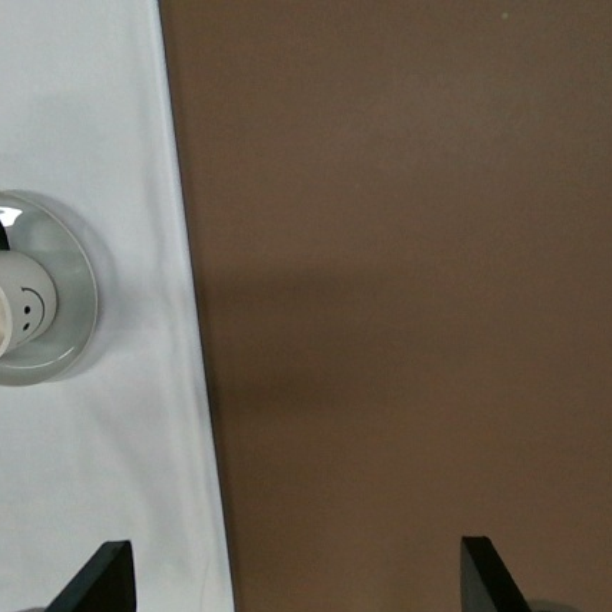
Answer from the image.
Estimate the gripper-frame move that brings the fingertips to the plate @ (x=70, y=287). Left by 0.234m / up by 0.073m / forward by 0.369m.
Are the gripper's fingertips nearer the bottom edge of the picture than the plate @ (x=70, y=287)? Yes.
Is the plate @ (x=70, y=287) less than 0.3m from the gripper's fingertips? No.
